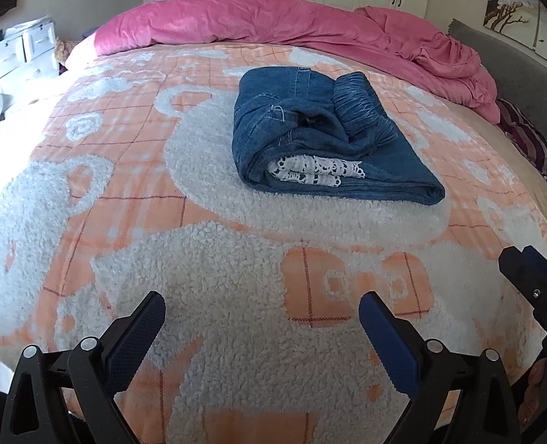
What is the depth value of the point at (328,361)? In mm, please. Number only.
105
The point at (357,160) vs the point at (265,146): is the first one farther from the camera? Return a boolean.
True
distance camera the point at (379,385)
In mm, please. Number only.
98
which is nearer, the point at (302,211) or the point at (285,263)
point at (285,263)
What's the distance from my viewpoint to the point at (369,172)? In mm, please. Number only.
170
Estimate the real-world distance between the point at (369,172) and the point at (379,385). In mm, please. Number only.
144
